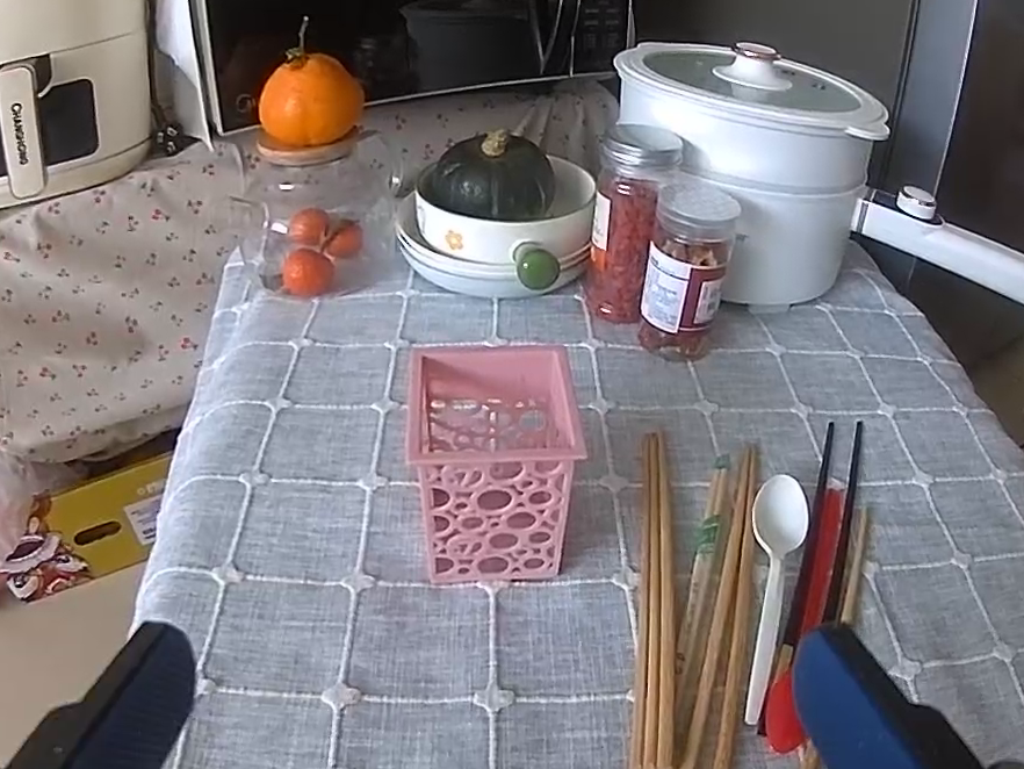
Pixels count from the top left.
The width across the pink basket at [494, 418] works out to three inches.
